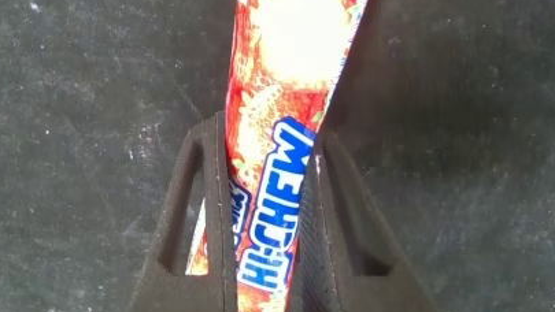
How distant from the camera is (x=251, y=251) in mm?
114

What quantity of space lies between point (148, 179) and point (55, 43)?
0.131 ft

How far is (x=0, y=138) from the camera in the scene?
0.10 meters

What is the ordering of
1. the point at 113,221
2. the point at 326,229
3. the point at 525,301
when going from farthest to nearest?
the point at 525,301, the point at 113,221, the point at 326,229

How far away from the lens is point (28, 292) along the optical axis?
4.94 inches

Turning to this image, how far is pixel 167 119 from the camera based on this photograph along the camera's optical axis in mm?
107

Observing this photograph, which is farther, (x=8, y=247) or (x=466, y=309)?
(x=466, y=309)

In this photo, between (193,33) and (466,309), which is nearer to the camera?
(193,33)

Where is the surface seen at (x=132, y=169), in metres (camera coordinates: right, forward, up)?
(-0.037, 0.111, -0.003)

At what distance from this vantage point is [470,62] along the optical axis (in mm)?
108

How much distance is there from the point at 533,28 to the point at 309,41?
53 mm

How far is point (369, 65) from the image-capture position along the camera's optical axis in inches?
4.17

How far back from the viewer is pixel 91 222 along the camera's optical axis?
0.12 metres

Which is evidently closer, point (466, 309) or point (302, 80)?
point (302, 80)

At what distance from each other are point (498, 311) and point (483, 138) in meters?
0.06

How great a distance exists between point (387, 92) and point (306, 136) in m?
0.02

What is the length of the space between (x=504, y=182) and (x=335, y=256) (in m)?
0.06

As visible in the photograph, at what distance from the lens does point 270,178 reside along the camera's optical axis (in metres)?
0.11

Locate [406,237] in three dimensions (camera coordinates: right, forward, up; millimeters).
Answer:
(35, 128, -23)

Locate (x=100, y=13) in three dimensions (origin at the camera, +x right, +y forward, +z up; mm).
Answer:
(-39, 94, 32)

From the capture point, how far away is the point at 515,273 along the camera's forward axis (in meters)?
0.14

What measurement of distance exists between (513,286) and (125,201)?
0.377ft

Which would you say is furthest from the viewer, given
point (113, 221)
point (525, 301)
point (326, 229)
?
point (525, 301)
